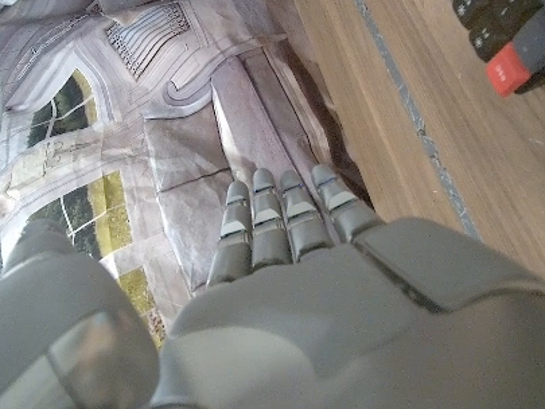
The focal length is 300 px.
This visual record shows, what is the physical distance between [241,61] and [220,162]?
0.192 metres

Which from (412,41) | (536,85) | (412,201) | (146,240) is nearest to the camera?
(536,85)

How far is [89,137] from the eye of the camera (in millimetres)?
643

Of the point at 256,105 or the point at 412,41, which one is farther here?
the point at 256,105

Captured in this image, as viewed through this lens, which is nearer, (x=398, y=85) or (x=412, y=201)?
(x=398, y=85)

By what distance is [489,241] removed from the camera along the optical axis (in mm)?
250

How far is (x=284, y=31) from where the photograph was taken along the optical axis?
637 millimetres

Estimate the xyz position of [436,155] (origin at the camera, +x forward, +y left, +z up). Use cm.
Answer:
(28.4, -14.4, 4.1)

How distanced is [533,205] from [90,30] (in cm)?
87.7

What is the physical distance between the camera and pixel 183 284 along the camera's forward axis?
1.757 feet

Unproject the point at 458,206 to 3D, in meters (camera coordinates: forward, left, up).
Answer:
(0.277, -0.157, -0.001)

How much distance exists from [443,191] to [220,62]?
478 mm

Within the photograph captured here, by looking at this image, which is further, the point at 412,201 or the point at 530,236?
the point at 412,201

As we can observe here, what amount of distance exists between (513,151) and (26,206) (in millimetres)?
749

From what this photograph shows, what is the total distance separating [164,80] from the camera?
651 millimetres

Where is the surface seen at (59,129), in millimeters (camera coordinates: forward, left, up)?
(673, 514, 166)

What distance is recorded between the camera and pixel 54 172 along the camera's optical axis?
0.582 meters

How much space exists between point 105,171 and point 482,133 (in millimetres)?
595

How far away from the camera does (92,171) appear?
575 millimetres

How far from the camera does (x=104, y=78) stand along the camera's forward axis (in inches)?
27.10

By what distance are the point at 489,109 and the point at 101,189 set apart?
1.933 feet

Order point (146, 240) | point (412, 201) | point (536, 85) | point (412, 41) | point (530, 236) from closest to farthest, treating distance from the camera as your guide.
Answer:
point (536, 85) < point (530, 236) < point (412, 41) < point (412, 201) < point (146, 240)

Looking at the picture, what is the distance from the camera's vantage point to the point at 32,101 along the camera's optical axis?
72.2cm
